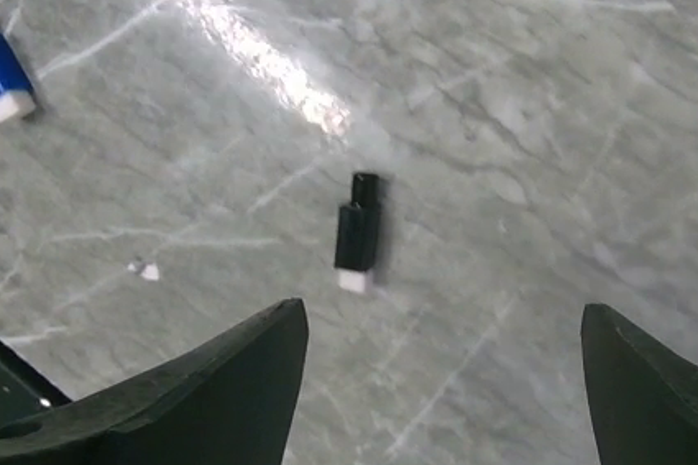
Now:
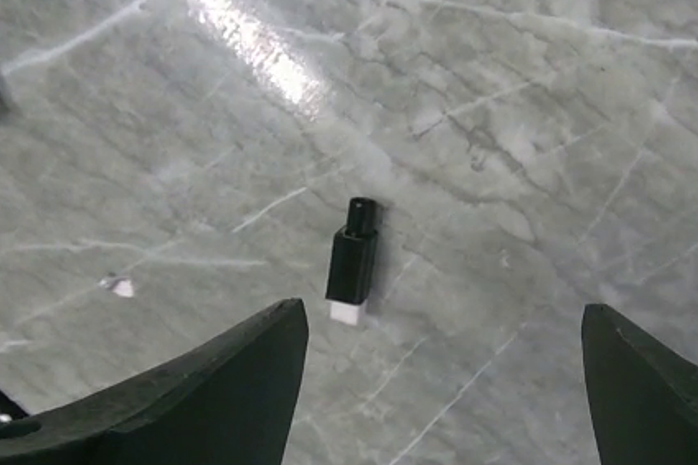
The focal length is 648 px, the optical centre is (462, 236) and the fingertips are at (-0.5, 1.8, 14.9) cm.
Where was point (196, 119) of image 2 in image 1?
[211, 108]
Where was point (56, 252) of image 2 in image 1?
[89, 240]
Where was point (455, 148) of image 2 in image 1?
[449, 120]
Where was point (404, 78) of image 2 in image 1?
[398, 57]
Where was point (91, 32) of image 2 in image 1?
[114, 34]
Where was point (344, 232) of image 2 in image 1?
[349, 205]
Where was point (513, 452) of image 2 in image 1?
[520, 416]
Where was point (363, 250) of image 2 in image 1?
[368, 223]
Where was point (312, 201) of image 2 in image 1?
[319, 178]
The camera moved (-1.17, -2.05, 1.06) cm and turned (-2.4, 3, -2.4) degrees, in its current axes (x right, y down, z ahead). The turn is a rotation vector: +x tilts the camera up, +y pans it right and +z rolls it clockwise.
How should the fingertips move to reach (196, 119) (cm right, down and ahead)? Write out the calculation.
Same point in image 1: (211, 108)
Lens distortion: small
Corrected for the turn = (211, 108) rotated by (2.4, -3, 2.4) degrees = (175, 65)
Shift in y = 65 - 119 = -54 px
Pixels from centre = 65 - 236 = -171 px
Depth = (focal length * move down - pixels from centre * move ahead) / shift = (648 * (-2.05) - (-171) * 1.06) / (-54) = (-1328.4 - (-181.26)) / (-54) = -1147.14 / (-54) = 21.2 cm
Right of the camera = (x - centre x) * depth / focal length = (196 - 462) * 21.2 / 648 = -8.7 cm
Down from the camera = (y - centre y) * depth / focal length = (119 - 236) * 21.2 / 648 = -3.8 cm
From the fingertips = (right, down, depth) - fingertips = (-8.7, -3.8, 21.2) - (-0.5, 1.8, 14.9) = (-8.2, -5.6, 6.3) cm
Is that point where the fingertips would close? no
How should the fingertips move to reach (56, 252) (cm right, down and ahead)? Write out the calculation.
Same point in image 1: (89, 240)
Lens distortion: small
Corrected for the turn = (89, 240) rotated by (2.4, -3, 2.4) degrees = (43, 196)
Shift in y = 196 - 252 = -56 px
Pixels from centre = 196 - 236 = -40 px
Depth = (focal length * move down - pixels from centre * move ahead) / shift = (648 * (-2.05) - (-40) * 1.06) / (-56) = (-1328.4 - (-42.4)) / (-56) = -1286 / (-56) = 23.0 cm
Right of the camera: about -14.6 cm
Down from the camera: about 0.6 cm
From the fingertips = (right, down, depth) - fingertips = (-14.6, 0.6, 23.0) - (-0.5, 1.8, 14.9) = (-14.1, -1.2, 8.1) cm
Is that point where the fingertips would close? no
